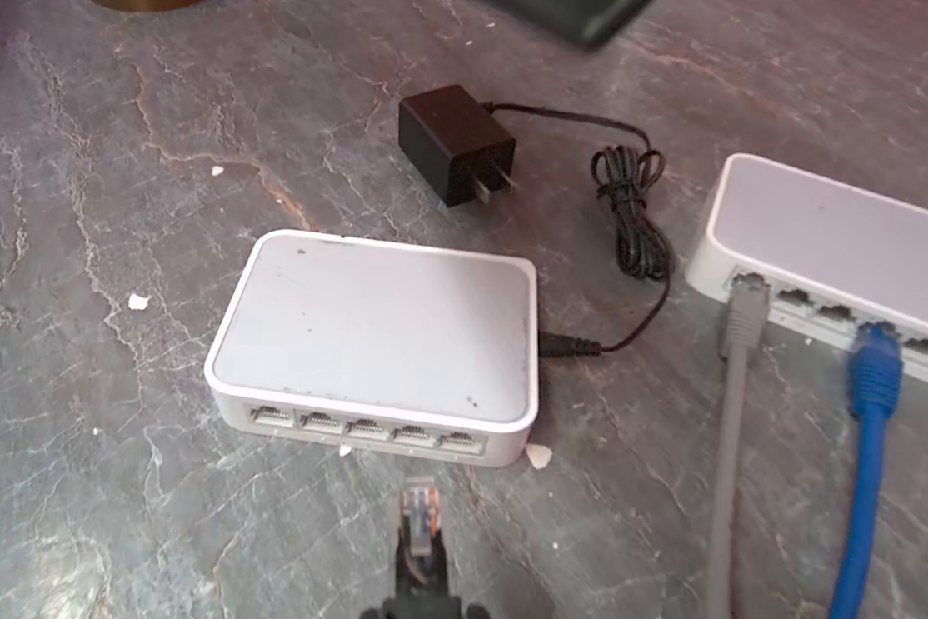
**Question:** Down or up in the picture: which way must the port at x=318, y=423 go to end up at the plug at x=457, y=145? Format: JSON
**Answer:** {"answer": "up"}

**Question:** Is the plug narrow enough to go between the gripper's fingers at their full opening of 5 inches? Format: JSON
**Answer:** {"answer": true}

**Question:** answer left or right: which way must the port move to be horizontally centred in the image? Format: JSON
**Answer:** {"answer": "right"}

